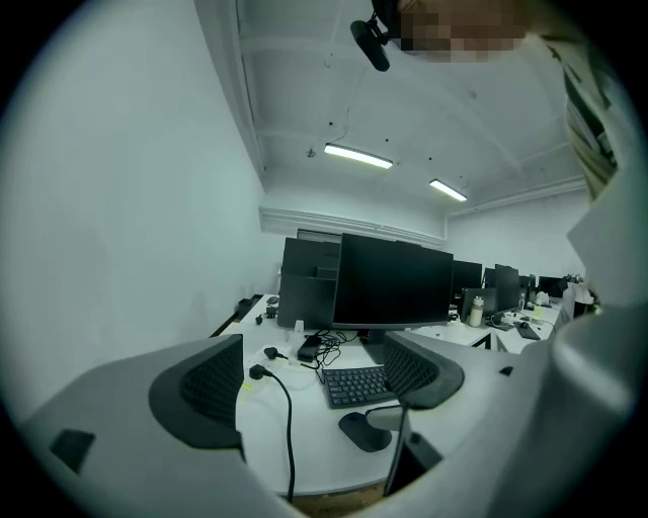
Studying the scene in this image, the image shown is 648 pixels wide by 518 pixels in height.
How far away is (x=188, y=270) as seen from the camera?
102.1 centimetres

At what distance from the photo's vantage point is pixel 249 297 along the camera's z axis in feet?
9.684

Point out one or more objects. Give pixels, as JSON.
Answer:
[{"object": "black cable", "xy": [289, 426]}]

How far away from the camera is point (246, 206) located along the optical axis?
89.31 inches

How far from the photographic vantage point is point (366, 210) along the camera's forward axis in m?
3.694

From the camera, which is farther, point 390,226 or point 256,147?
point 390,226

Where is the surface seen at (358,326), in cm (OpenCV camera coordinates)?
(13.2, 23.4, 50.1)

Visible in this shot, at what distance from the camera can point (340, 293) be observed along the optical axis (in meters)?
0.498

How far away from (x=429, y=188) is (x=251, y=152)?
4362 mm

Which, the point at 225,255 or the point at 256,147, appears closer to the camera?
the point at 225,255

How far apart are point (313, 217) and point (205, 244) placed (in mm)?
2436

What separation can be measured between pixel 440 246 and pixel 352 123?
430.6 centimetres

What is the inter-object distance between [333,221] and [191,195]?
2830mm

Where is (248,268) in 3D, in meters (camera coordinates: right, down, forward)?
(-1.387, 0.177, 2.760)

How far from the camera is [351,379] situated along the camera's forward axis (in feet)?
1.157

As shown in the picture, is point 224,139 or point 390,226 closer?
point 224,139

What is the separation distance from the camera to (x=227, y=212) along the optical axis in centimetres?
162.9

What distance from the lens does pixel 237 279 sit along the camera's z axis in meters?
2.199
